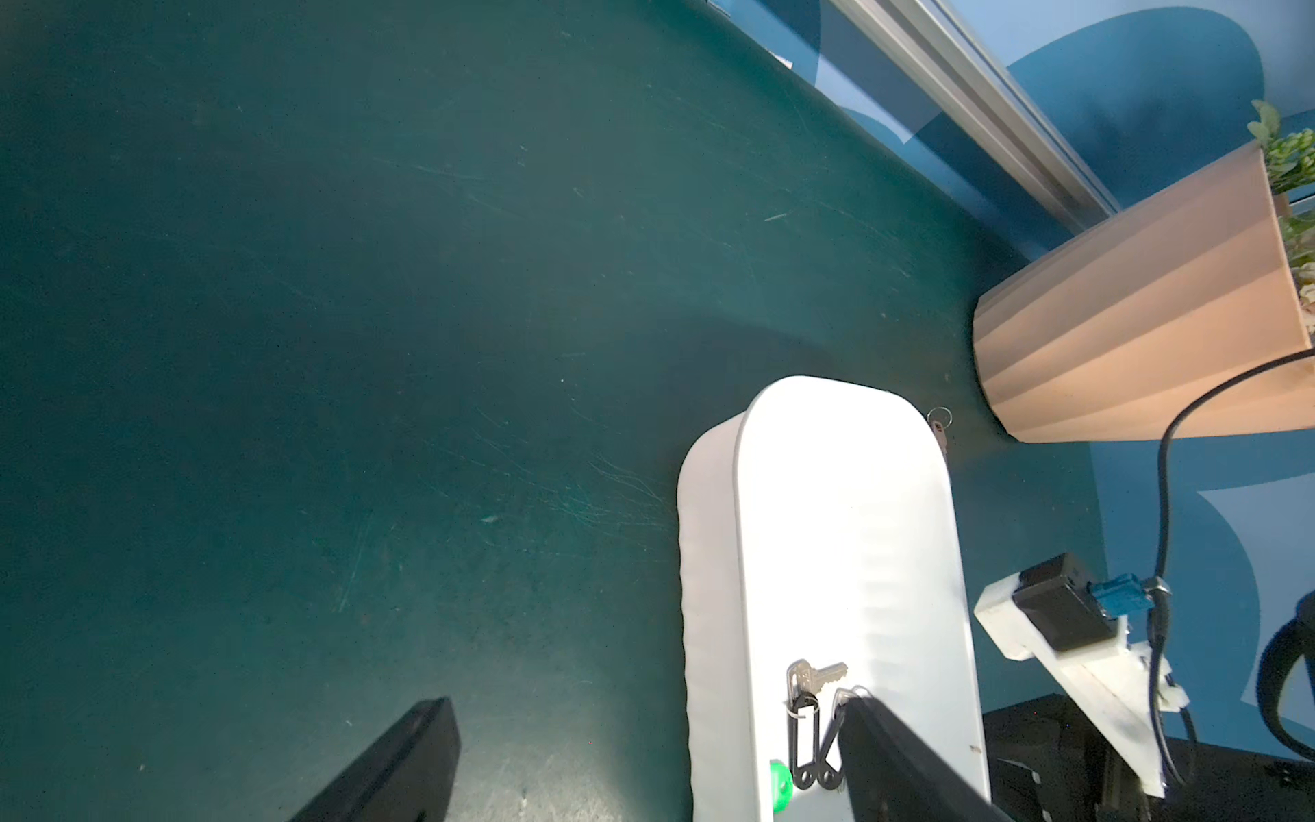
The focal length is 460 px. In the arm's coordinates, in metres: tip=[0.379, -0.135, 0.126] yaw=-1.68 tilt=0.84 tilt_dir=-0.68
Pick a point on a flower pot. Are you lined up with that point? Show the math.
Flower pot: pixel (1157, 303)
Going straight down, the gripper lands at: (508, 615)
Offset right in the image ≈ 0.388 m
Offset up in the image ≈ 0.174 m
Image right, in the arm's axes = (cos(yaw), sin(yaw)) = (cos(-1.68), sin(-1.68)) = (-0.109, -0.994)
Image up, in the arm's axes = (-sin(yaw), cos(yaw)) = (0.994, -0.109)
Move = offset right · image right + offset up · image up = 0.388 · (-0.109, -0.994) + 0.174 · (0.994, -0.109) = (0.131, -0.405) m
Target = tip + move = (0.379, -0.135) + (0.131, -0.405) = (0.510, -0.540) m
Length of the move = √(0.131² + (-0.405)²) = 0.426 m
Lined up (within 0.02 m)? 0.426 ≥ 0.02, so no
